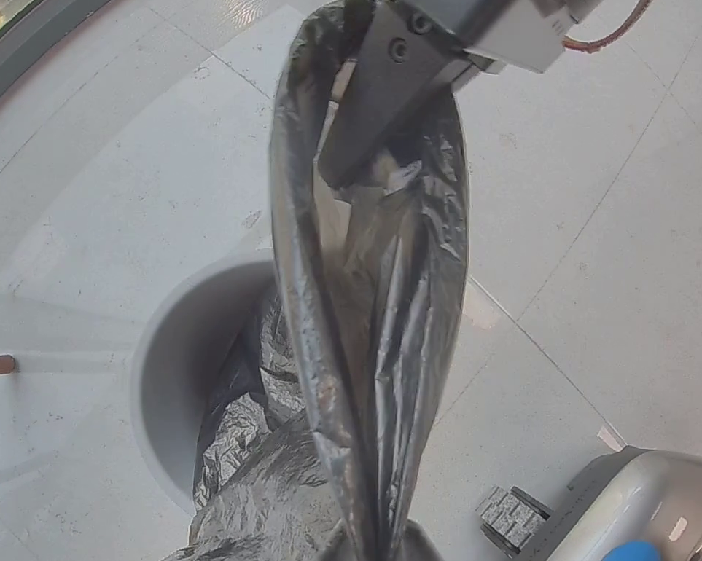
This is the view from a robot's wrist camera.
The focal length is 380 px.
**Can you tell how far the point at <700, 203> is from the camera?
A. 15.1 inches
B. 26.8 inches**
B

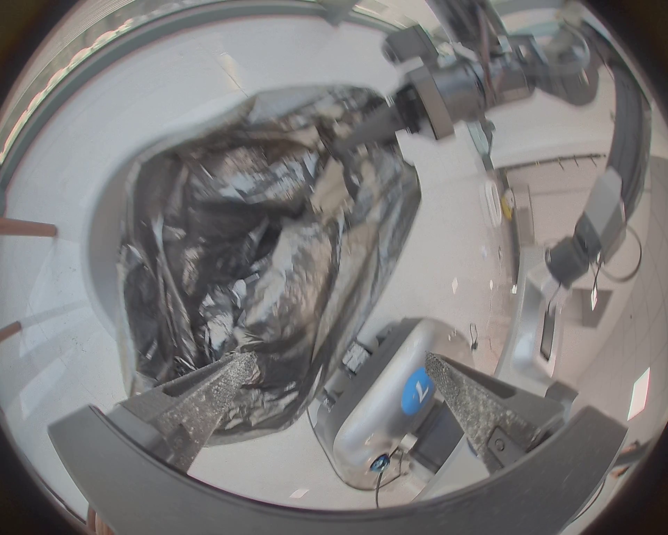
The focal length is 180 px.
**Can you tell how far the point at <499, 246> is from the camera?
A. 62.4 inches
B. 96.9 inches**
A

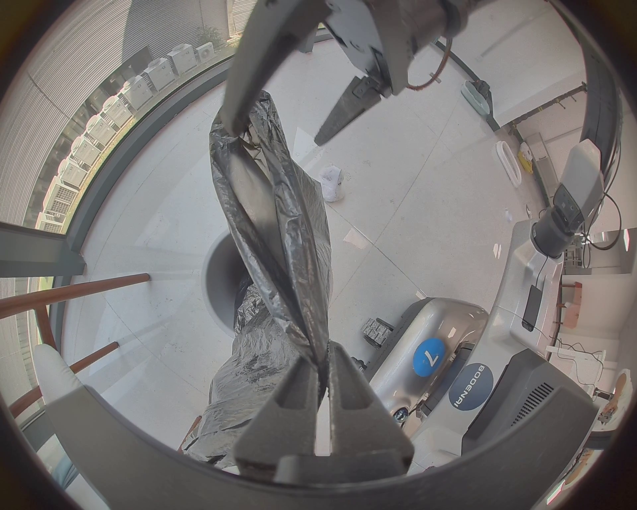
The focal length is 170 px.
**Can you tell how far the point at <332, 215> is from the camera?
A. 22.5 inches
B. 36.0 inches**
A

